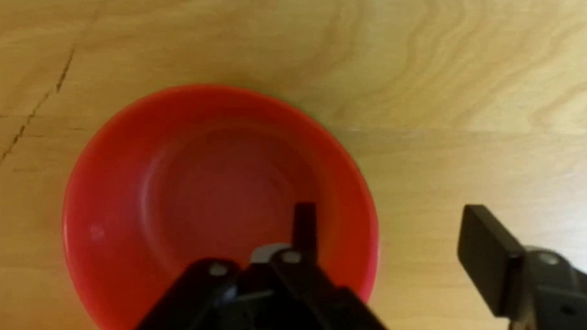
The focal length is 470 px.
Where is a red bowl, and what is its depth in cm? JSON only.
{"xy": [197, 168], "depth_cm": 21.9}
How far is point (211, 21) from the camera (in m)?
0.207
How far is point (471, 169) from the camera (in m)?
0.216
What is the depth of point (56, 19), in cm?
21.1
